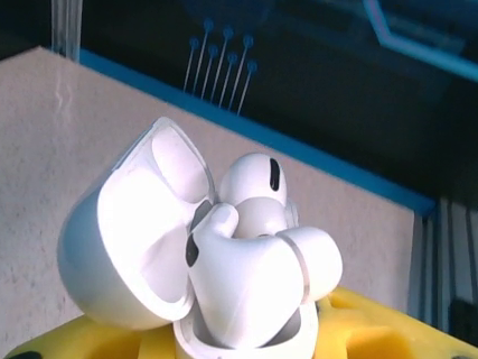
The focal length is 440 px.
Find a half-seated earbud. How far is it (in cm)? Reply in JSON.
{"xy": [252, 283], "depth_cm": 5.8}
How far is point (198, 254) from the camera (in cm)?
6.4
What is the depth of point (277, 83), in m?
0.727
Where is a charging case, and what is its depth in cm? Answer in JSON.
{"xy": [124, 235], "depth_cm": 6.0}
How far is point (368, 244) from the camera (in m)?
0.577
